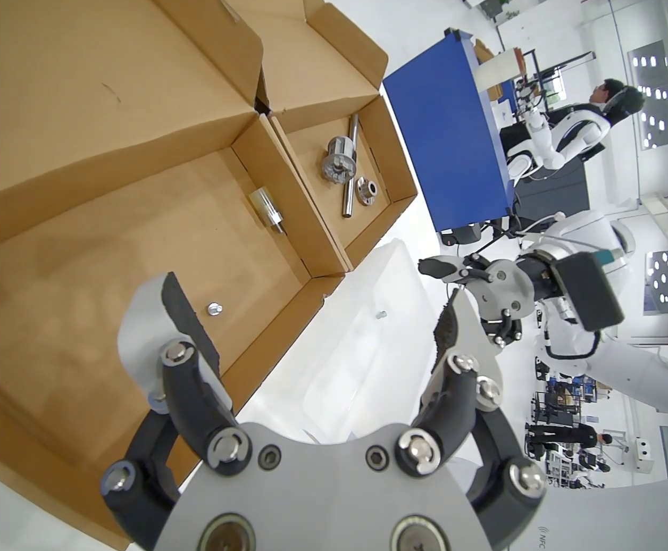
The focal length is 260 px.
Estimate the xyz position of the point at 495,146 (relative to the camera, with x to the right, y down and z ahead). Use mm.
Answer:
(551, -441, 869)

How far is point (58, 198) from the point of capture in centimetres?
16.2

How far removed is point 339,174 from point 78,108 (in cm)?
32.8

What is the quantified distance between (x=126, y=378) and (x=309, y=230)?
0.241m

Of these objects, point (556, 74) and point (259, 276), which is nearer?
point (259, 276)

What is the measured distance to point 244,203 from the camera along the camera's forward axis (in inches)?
12.19

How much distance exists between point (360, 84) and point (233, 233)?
1.204 ft

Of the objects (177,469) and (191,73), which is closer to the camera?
(177,469)

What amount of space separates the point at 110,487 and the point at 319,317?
0.328 m

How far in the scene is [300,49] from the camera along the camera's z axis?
38.7 centimetres

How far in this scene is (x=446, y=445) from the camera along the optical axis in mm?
64

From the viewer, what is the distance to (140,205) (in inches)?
8.87

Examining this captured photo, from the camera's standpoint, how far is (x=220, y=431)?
6.0 centimetres

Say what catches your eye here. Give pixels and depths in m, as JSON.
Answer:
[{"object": "small bolt", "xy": [213, 310], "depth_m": 0.255}, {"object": "stepped cylinder", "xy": [266, 208], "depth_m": 0.308}]

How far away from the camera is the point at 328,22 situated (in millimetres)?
458

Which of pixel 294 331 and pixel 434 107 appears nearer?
pixel 294 331

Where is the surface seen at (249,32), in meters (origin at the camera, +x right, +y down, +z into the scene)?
(-0.078, -0.225, 0.223)

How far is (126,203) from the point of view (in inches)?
8.52
